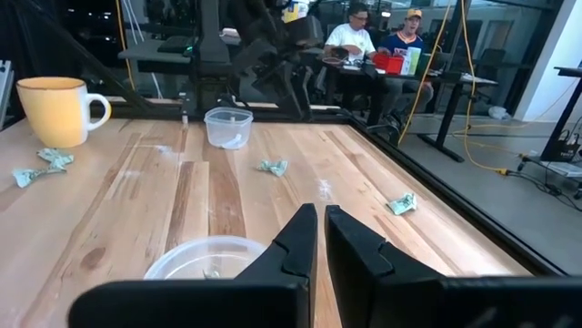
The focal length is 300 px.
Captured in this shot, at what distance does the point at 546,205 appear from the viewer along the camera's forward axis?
7.352ft

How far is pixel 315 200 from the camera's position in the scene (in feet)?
1.44

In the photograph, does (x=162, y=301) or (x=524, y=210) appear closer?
(x=162, y=301)

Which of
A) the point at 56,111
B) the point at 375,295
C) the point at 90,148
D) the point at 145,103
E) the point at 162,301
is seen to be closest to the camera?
the point at 162,301

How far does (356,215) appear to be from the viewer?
16.41 inches

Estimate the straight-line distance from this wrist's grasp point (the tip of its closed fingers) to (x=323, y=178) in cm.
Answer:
39.9

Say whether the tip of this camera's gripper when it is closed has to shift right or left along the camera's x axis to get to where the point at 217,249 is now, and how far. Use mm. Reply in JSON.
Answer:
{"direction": "left", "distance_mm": 78}

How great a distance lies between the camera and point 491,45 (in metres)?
3.68

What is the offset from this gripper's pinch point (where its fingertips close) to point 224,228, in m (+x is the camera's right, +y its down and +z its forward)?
(-0.096, 0.058, 0.249)

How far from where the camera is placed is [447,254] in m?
0.36

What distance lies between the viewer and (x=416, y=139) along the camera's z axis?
327.7 cm

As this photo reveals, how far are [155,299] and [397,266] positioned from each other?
4.7 centimetres

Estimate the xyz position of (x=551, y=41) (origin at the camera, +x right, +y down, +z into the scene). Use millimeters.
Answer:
(3123, -1501, 3564)

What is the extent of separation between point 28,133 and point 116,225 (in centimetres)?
35.5

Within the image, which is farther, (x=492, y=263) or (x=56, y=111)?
(x=56, y=111)

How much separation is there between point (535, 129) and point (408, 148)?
2182 mm

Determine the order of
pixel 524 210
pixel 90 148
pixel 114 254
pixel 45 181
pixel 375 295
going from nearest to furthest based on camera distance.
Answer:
pixel 375 295 < pixel 114 254 < pixel 45 181 < pixel 90 148 < pixel 524 210

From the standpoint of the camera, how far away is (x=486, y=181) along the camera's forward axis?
249.1 cm

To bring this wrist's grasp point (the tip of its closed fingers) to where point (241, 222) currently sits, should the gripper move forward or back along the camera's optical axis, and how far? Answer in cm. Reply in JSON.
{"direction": "forward", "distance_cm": 26.4}

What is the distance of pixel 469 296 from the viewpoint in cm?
3.6

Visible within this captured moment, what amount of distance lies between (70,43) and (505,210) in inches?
99.65

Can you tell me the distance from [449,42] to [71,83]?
3.38 m

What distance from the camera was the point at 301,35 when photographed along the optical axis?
41.6 centimetres

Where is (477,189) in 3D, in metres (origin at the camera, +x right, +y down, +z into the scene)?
(1.467, 0.200, 2.352)

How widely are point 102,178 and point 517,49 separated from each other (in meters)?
4.78

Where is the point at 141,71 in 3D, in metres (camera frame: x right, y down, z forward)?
(-0.572, -0.348, 1.093)
